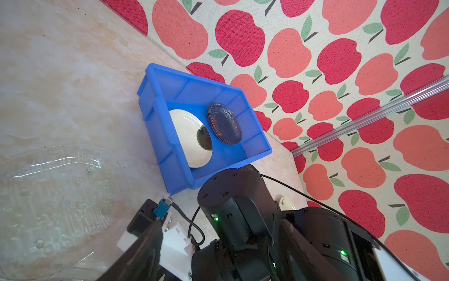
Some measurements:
sideways and up-down end effector shift to the plastic bin at [170, 89]: Left: 4.7 in, up: 0.5 in
the white plate at [192, 132] L/R of the jaws: Left
